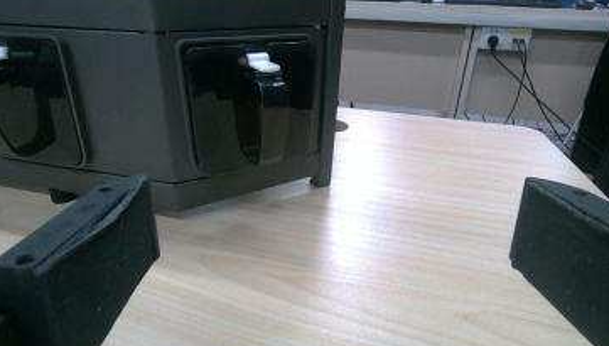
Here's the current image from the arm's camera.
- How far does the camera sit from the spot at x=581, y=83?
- around 1.63 m
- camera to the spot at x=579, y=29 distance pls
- around 1.54 m
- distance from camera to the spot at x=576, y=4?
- around 1.68 m
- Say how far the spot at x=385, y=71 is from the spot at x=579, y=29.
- around 0.81 m
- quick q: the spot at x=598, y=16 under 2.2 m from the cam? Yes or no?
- yes
